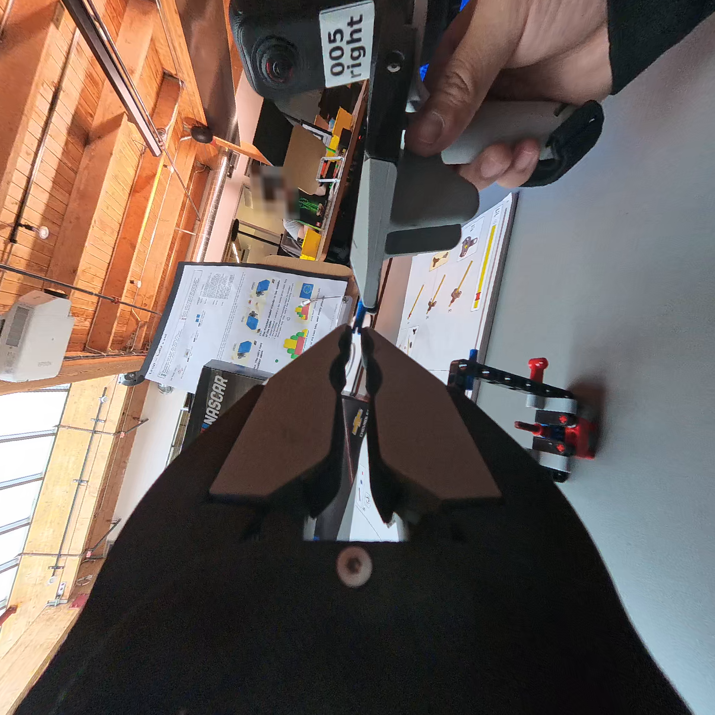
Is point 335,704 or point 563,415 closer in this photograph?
point 335,704

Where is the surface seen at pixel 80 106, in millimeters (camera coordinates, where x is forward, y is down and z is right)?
(3361, -2814, -3102)

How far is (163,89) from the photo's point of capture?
481.8 centimetres

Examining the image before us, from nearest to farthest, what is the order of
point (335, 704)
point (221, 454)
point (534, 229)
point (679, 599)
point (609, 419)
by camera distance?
point (335, 704)
point (221, 454)
point (679, 599)
point (609, 419)
point (534, 229)

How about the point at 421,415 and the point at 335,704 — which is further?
the point at 421,415

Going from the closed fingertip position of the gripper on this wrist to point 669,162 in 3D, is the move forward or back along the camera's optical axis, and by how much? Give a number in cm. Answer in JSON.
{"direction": "forward", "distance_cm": 2.0}

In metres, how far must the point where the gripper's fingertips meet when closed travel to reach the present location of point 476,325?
0.18

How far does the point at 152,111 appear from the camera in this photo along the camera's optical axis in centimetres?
474.7

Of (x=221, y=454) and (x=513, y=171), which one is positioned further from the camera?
(x=513, y=171)

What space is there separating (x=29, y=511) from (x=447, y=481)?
7.75 m

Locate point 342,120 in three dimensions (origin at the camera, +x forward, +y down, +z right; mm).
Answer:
(2061, -1631, -106)

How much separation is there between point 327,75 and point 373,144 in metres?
0.10

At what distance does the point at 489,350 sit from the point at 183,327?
653 mm

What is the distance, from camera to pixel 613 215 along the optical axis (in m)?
0.20

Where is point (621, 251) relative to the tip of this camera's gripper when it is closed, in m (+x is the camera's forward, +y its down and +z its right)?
(0.033, -0.051, 0.163)

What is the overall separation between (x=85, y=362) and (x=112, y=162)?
2496 mm

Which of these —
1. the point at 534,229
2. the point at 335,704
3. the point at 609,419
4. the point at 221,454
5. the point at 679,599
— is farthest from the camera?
the point at 534,229

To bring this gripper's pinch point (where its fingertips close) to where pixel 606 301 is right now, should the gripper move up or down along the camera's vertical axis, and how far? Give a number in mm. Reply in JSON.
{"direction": "up", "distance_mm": 20}

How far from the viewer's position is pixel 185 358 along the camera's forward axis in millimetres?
648

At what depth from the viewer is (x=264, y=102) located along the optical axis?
1.62 meters

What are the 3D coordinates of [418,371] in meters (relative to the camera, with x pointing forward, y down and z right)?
(0.101, 0.005, 0.021)

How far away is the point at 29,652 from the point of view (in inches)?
167.33

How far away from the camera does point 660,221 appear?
17.0cm

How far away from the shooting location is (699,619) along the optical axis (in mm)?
120

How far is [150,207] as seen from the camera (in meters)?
4.81

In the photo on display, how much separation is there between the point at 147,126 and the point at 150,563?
5.60 m

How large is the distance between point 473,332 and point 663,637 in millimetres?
217
